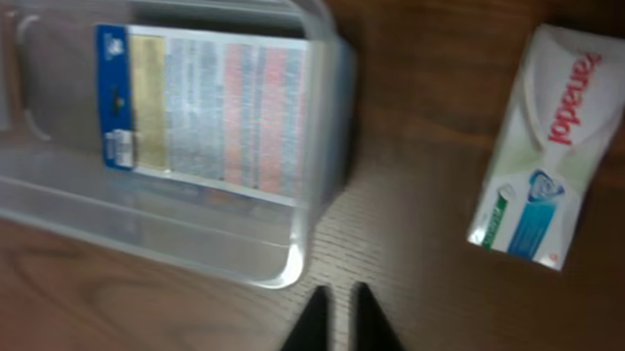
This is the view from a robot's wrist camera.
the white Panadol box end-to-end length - 4.7 inches.
